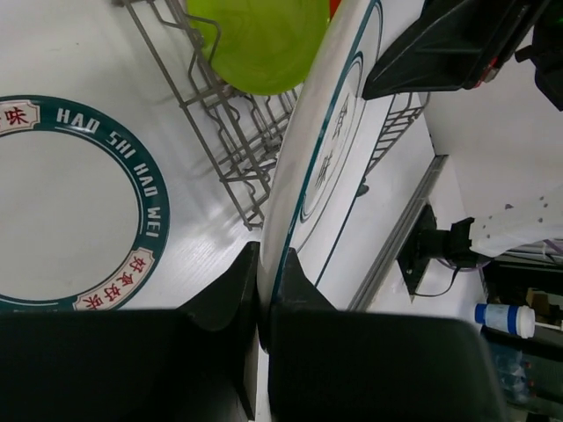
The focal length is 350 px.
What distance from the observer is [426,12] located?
0.18 m

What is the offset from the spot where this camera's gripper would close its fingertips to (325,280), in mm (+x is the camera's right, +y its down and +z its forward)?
(74, 84, 379)

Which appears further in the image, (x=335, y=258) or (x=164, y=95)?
(x=335, y=258)

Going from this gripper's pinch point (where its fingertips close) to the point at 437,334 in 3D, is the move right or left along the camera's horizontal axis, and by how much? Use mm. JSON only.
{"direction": "right", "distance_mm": 21}

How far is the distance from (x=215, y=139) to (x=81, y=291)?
0.20 meters

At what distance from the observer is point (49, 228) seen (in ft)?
0.86

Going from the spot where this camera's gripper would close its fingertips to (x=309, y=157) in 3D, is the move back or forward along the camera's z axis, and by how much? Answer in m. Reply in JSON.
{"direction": "back", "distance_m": 0.056}

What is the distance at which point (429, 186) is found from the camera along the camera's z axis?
0.80 m

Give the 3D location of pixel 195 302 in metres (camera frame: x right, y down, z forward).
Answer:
(-0.021, 0.022, 0.085)

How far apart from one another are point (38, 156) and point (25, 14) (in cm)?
10.9

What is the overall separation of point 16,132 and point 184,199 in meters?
0.15

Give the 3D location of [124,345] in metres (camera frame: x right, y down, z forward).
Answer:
(-0.015, 0.012, 0.032)

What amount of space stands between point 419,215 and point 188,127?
55.5 centimetres

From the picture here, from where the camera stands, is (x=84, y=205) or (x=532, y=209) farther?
(x=532, y=209)

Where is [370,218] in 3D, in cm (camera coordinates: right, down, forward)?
(16.1, 0.8, 62.4)

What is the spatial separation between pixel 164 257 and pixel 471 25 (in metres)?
0.30

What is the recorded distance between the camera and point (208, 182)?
1.236 ft

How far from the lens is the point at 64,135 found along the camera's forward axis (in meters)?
0.27

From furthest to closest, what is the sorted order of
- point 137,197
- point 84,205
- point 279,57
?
point 279,57 > point 137,197 > point 84,205

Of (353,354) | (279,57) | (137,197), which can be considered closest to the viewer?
(353,354)

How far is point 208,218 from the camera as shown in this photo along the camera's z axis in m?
0.38

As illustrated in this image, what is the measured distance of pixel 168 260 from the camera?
342 mm

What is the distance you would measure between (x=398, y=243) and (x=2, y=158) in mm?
623

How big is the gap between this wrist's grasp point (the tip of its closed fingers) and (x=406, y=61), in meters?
0.13

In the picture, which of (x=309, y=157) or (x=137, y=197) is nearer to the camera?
(x=309, y=157)

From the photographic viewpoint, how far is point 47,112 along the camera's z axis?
0.852 ft

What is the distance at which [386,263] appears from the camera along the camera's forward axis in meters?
0.65
